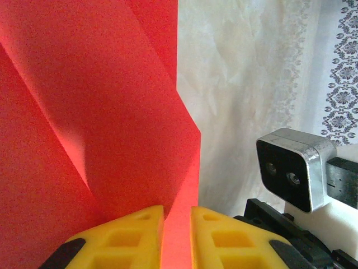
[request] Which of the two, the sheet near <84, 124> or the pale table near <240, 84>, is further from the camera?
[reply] The pale table
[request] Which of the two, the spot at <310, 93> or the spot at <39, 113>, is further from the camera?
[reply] The spot at <310, 93>
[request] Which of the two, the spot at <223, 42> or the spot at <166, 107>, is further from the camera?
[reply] The spot at <223, 42>
